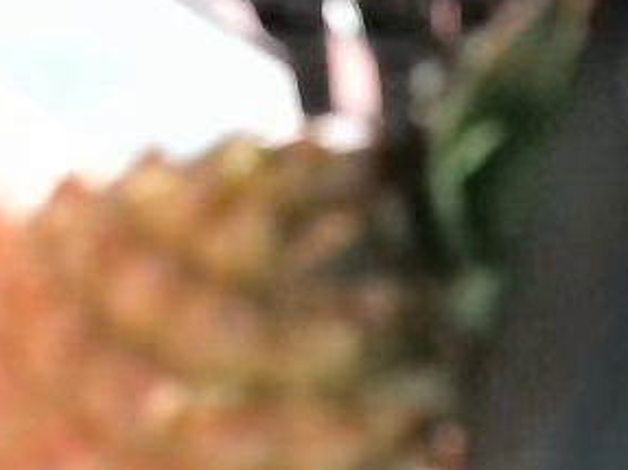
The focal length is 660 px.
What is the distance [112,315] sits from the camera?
10.6cm

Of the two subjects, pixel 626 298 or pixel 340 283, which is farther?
pixel 340 283

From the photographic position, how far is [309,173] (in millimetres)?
102

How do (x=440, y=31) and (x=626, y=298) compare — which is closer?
(x=626, y=298)

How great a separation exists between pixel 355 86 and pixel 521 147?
0.146 feet

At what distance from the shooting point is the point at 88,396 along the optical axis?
0.106 metres

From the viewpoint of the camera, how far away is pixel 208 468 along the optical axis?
4.11 inches

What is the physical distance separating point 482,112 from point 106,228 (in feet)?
0.186

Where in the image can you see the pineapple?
[132, 388]

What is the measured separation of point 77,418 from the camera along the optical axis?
0.346 ft

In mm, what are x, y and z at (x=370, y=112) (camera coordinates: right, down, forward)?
(11, -23, 123)

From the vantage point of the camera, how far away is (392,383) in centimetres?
10.0

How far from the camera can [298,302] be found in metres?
0.098

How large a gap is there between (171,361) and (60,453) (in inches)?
0.75

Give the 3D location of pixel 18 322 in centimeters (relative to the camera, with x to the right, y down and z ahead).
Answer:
(-4.1, 1.2, 10.6)

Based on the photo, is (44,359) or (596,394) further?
(44,359)

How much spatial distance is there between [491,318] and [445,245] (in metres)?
0.017

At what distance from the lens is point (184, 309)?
10.2 centimetres
